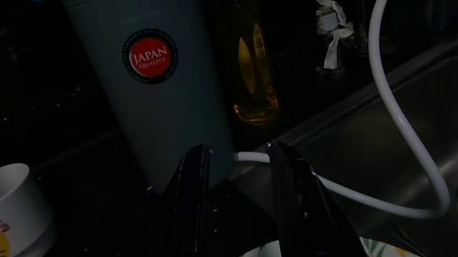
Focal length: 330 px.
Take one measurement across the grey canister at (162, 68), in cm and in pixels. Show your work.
Real size ≈ 10.3 cm
Endpoints: (103, 87), (211, 54)
Size in the image = √((211 - 103)² + (87 - 54)²) = 113 px
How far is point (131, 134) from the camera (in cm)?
31.3
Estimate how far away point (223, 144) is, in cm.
34.3
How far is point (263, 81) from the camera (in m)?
0.42
